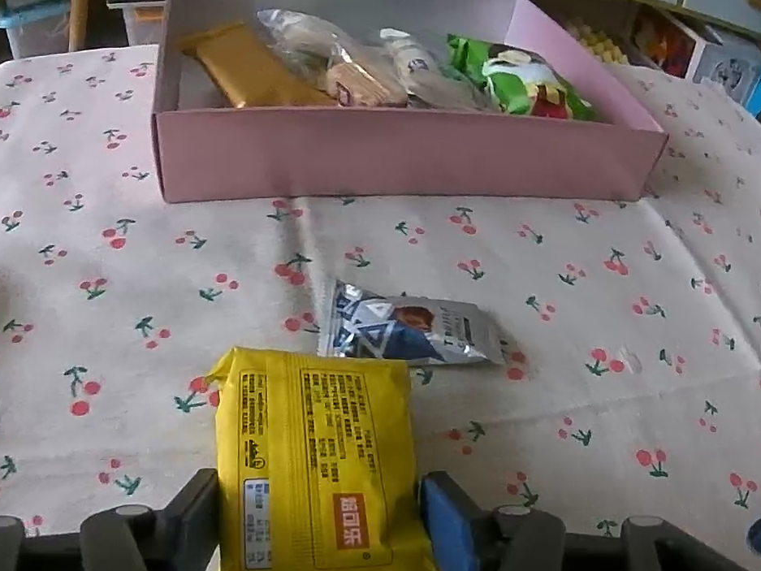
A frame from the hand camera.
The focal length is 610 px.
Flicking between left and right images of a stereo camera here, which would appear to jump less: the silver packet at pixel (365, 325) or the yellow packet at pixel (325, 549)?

the silver packet

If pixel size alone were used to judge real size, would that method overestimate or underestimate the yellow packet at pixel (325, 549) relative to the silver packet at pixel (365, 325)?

overestimate

